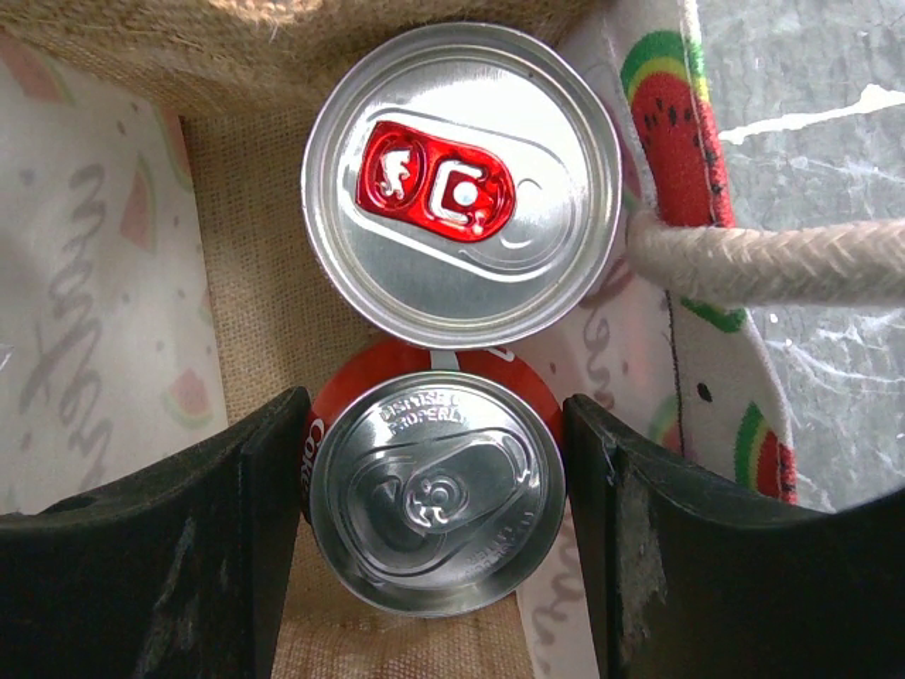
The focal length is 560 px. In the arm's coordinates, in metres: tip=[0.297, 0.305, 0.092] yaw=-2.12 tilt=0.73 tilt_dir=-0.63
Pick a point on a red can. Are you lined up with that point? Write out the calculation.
Red can: at (439, 494)
Spot straight below the gripper: (451, 398)
Gap right in the image ≈ -0.005 m
Gap up in the image ≈ -0.008 m
Image right, in the arm's axes = (cos(yaw), sin(yaw)) = (cos(-2.12), sin(-2.12)) = (-0.522, -0.853)
Image up, in the arm's axes = (-sin(yaw), cos(yaw)) = (0.853, -0.522)
Move = gap right × image right + gap up × image up = -0.005 × (-0.522, -0.853) + (-0.008) × (0.853, -0.522) = (-0.004, 0.008) m
New position = tip + move = (0.297, 0.305) + (-0.004, 0.008) = (0.293, 0.313) m
Distance to move = √((-0.004)² + 0.008²) = 0.009 m
Lined up (within 0.02 m)? 0.009 < 0.02, so yes
